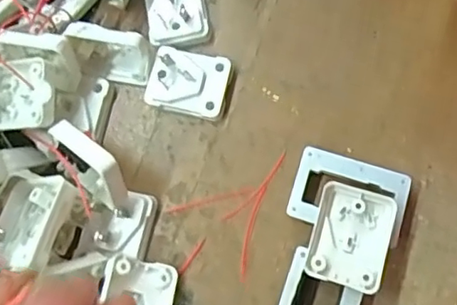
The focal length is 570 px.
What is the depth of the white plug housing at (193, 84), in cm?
34.0
